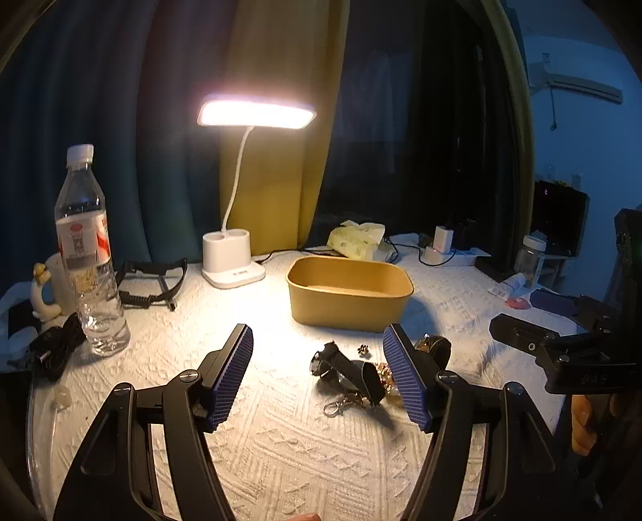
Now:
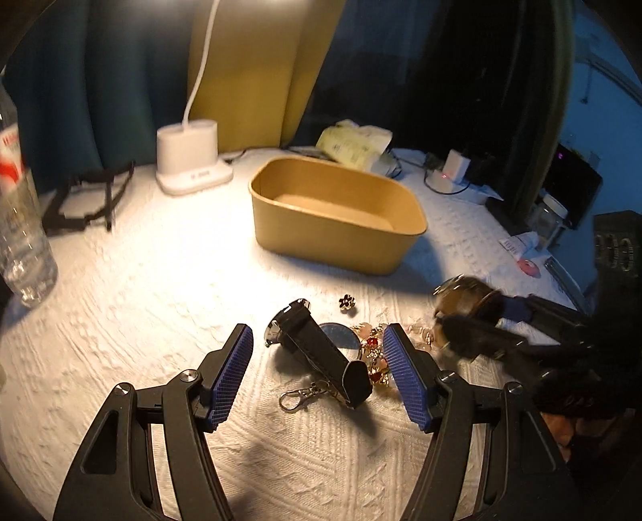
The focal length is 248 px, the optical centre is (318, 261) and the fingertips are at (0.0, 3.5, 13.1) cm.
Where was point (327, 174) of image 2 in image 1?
[339, 266]
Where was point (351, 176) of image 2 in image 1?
[357, 265]
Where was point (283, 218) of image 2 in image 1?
[311, 298]
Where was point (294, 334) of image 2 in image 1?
[328, 361]
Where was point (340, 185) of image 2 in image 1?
[350, 273]
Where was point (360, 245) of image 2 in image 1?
[368, 311]
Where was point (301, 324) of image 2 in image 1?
[332, 355]
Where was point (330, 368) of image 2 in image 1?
[354, 377]
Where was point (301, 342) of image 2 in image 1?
[334, 364]
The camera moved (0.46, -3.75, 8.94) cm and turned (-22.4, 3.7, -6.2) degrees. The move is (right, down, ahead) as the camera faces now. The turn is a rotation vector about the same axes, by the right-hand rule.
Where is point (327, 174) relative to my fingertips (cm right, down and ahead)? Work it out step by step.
Same point in image 1: (339, 266)
Lens distortion: small
Corrected for the turn = (339, 266) rotated by (22.4, -3.7, 6.2) degrees = (329, 167)
Disparity in y = 167 − 174 = -7 px, too small to triangulate
Depth ≈ 27.6 cm
Right of the camera ≈ 1.1 cm
Down from the camera ≈ -10.1 cm
From the fingertips = (right, down, depth) − fingertips = (1.1, -10.1, 27.6) − (0.0, 3.5, 13.1) = (1.1, -13.6, 14.5) cm
If I closed now, would that point be between the fingertips? no
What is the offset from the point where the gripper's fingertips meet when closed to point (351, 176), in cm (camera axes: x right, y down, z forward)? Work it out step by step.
Same point in image 1: (357, 265)
Lens distortion: small
Corrected for the turn = (357, 265) rotated by (22.4, -3.7, 6.2) degrees = (348, 168)
Disparity in y = 168 − 176 = -8 px, too small to triangulate
Depth ≈ 27.4 cm
Right of the camera ≈ 3.9 cm
Down from the camera ≈ -9.9 cm
From the fingertips = (right, down, depth) − fingertips = (3.9, -9.9, 27.4) − (0.0, 3.5, 13.1) = (3.9, -13.4, 14.3) cm
If I closed now, would that point be between the fingertips? no
